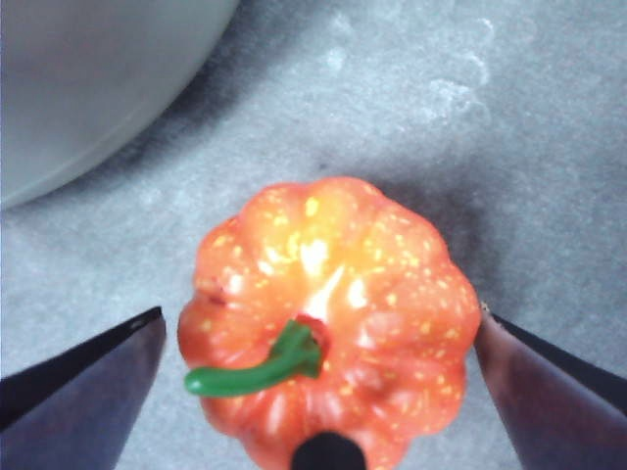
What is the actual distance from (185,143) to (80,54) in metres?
0.065

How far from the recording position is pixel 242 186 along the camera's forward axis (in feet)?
0.554

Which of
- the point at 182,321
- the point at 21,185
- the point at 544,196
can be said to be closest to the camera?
the point at 182,321

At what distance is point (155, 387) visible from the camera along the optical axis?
0.164 m

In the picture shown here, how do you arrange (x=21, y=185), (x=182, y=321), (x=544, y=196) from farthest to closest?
1. (x=544, y=196)
2. (x=21, y=185)
3. (x=182, y=321)

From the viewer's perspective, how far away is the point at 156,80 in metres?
0.135

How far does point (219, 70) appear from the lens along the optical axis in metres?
0.176

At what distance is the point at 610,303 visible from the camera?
0.492 ft

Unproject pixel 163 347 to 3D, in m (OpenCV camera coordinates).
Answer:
(-0.044, 0.032, 0.124)

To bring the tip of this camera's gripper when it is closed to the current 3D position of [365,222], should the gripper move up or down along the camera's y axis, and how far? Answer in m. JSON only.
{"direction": "up", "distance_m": 0.029}

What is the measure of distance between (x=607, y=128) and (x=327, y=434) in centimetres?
14.5

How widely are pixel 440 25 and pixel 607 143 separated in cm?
7.4

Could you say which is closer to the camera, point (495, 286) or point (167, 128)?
point (495, 286)

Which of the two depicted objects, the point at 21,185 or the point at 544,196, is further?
the point at 544,196

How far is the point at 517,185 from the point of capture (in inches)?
6.22

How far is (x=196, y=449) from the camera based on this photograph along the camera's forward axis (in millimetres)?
158

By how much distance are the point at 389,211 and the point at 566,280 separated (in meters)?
0.081

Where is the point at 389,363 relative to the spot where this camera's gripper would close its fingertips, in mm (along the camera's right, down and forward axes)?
(16, 4, -31)

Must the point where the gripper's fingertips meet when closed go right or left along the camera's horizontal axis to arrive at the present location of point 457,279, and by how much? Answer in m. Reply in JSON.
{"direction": "right", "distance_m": 0.034}

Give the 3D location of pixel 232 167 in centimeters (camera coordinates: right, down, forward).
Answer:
(-3.4, -2.5, 17.0)

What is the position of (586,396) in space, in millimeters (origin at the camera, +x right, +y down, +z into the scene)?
(51, 31, 85)

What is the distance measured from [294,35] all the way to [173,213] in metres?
0.084

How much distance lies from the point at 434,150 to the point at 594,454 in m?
0.108

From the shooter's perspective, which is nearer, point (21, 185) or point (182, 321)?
point (182, 321)

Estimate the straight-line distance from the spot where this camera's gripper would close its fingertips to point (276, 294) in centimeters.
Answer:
3.0

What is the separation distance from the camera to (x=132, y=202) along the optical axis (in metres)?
0.173

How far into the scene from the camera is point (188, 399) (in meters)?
0.161
